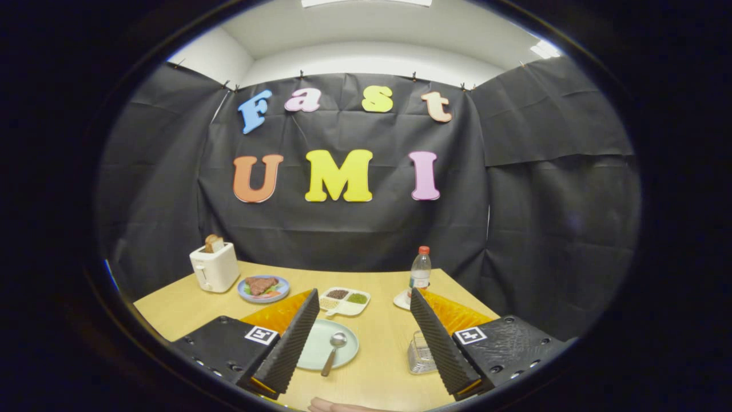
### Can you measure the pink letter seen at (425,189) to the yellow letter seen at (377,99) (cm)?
70.9

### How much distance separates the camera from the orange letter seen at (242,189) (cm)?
84.9

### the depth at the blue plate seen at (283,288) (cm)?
53.9

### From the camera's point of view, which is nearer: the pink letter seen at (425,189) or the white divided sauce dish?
white divided sauce dish

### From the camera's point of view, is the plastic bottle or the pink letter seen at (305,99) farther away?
pink letter

